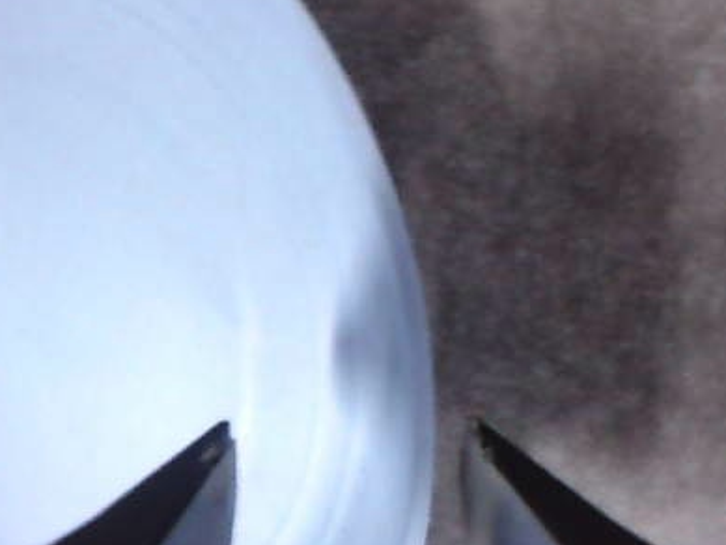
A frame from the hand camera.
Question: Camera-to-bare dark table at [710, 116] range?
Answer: Depth: 0.118 m.

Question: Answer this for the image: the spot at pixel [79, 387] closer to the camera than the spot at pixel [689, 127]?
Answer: No

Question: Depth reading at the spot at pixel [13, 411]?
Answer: The spot at pixel [13, 411] sits about 0.161 m away.

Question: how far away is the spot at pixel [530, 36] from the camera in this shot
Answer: 0.126 m, roughly.

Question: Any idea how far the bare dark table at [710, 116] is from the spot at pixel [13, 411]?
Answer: Around 0.132 m.

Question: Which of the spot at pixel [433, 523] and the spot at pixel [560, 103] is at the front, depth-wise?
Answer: It looks like the spot at pixel [560, 103] is nearer.

